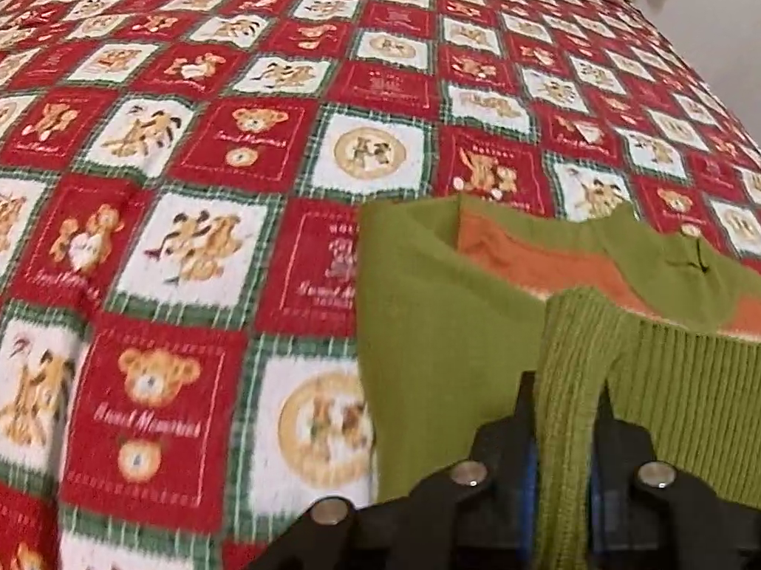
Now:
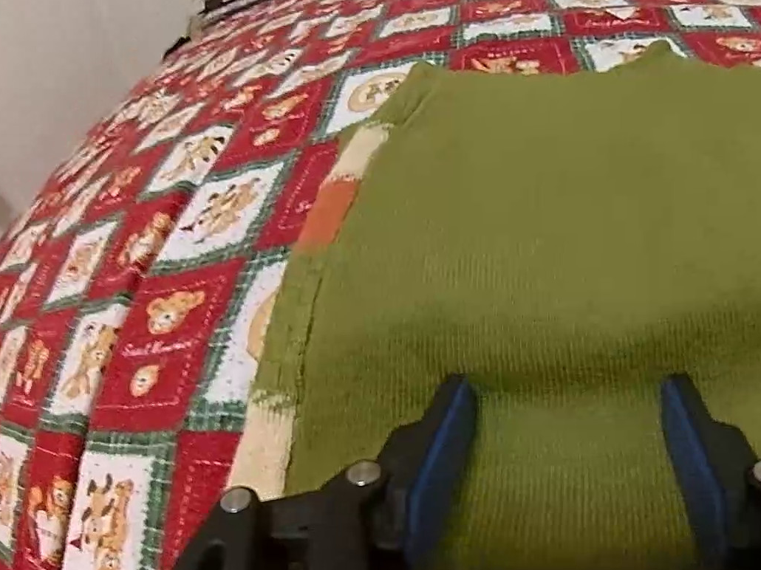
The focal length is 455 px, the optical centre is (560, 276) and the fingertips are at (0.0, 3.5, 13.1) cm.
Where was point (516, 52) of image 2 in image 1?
[498, 153]
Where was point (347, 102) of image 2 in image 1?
[333, 151]
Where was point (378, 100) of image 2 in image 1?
[367, 166]
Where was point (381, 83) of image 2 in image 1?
[370, 141]
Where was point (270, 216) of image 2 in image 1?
[264, 284]
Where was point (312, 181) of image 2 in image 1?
[309, 253]
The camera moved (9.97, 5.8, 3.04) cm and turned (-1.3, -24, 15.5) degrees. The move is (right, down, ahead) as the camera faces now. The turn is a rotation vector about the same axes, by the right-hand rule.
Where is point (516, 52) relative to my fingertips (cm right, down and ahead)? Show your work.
Match in image 1: (498, 153)
Lens distortion: large, but it mostly cancels out here
With the camera's turn undone = (498, 153) rotated by (1.3, 24, -15.5) degrees = (657, 135)
Parallax in x = 657 - 516 = 141 px
Pixels from centre = 657 - 560 = 97 px
Depth = (focal length * move right - pixels from centre * move ahead) / parallax = (455 * 9.97 - 97 * 3.04) / 141 = (4536.35 - 294.88) / 141 = 4241.47 / 141 = 30.1 cm
Right of the camera ≈ -3.2 cm
Down from the camera ≈ -16.3 cm
Offset = (right, down, depth) - fingertips = (-3.2, -16.3, 30.1) - (0.0, 3.5, 13.1) = (-3.2, -19.8, 17.0) cm
Between the fingers? no
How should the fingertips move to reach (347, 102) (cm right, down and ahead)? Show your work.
Match in image 1: (333, 151)
Lens distortion: large, but it mostly cancels out here
With the camera's turn undone = (333, 151) rotated by (1.3, 24, -15.5) degrees = (515, 189)
Parallax in x = 515 - 347 = 168 px
Pixels from centre = 515 - 560 = -45 px
Depth = (focal length * move right - pixels from centre * move ahead) / parallax = (455 * 9.97 - (-45) * 3.04) / 168 = (4536.35 - (-136.8)) / 168 = 4673.15 / 168 = 27.8 cm
Right of the camera ≈ -14.9 cm
Down from the camera ≈ -12.2 cm
Offset = (right, down, depth) - fingertips = (-14.9, -12.2, 27.8) - (0.0, 3.5, 13.1) = (-14.9, -15.7, 14.7) cm
Between the fingers? no
